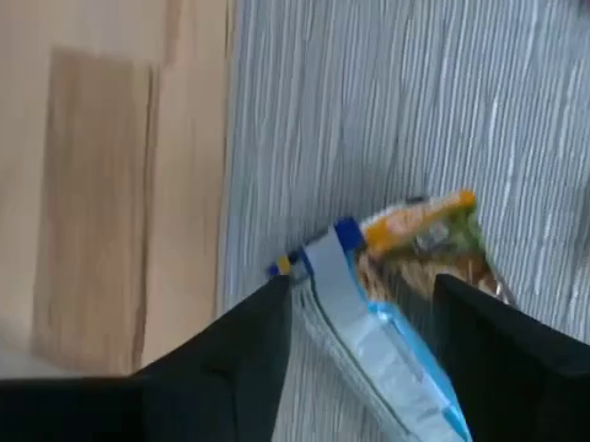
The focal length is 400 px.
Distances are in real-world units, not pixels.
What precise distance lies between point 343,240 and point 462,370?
6.4cm

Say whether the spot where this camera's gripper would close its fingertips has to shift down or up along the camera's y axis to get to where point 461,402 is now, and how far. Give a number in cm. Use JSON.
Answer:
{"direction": "down", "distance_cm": 2.1}

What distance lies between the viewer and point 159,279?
0.572 feet

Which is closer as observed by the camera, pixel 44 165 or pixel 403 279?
pixel 403 279

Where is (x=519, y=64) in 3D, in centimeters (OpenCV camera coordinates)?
(8.9, -6.2, 15.2)

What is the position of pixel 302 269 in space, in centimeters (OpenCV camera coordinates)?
(0.3, 1.7, 14.4)

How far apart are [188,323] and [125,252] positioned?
0.04 metres

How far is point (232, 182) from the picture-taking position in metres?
0.17

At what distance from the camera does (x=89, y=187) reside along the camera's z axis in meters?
0.17

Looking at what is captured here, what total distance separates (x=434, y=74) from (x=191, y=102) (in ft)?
0.32

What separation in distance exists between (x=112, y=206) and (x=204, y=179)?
4.1cm

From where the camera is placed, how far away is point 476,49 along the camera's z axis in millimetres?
152

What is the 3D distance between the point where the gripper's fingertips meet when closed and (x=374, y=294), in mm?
32

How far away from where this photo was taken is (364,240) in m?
0.14

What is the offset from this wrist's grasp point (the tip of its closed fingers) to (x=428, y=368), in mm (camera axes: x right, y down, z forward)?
(29, 33, 29)

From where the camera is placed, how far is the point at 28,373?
183 mm

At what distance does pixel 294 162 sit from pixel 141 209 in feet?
0.22

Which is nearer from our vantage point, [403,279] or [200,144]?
[403,279]

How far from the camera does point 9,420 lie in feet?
0.13

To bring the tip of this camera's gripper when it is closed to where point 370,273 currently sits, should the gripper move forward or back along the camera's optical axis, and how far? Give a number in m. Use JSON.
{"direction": "forward", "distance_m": 0.029}

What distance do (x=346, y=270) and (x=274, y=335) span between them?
60 millimetres

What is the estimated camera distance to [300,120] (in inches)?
6.34

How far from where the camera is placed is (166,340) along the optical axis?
17.7 centimetres

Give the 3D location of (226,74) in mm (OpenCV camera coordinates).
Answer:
(-27, -58, 161)
